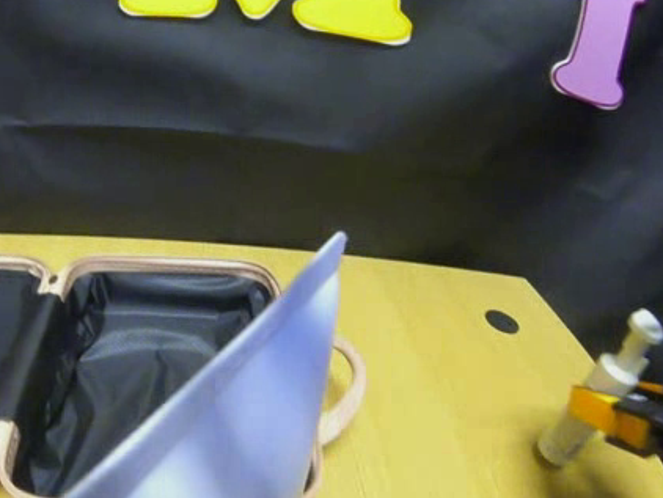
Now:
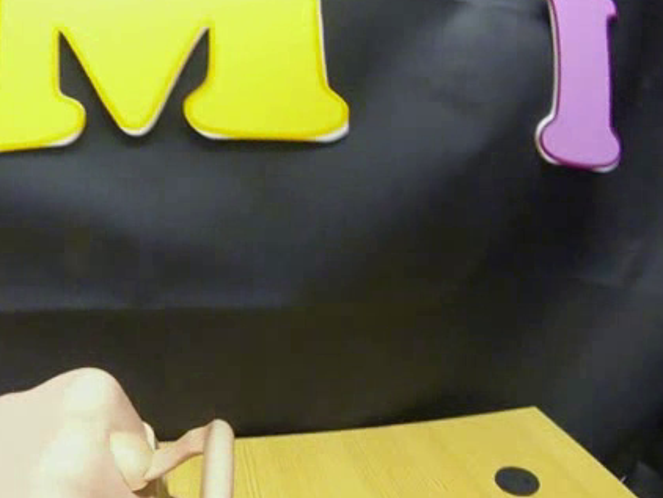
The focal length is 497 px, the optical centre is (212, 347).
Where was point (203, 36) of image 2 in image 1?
out of view
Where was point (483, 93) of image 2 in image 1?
[515, 33]
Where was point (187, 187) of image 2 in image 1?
[287, 59]
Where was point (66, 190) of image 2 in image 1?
[195, 48]
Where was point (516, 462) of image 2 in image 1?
[502, 309]
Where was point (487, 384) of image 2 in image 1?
[490, 247]
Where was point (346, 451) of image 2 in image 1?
[372, 274]
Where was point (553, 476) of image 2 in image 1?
[530, 325]
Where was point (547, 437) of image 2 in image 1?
[531, 300]
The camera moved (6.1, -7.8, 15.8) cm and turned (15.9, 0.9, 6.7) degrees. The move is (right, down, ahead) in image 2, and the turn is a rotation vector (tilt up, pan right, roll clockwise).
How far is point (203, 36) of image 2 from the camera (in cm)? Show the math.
Match in image 1: out of view, so can't triangulate
Depth by eye ≈ 33.5 cm
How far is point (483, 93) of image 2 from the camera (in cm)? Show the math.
Match in image 1: (515, 33)
Lens distortion: too large to triangulate
Depth by eye ≈ 35.9 cm
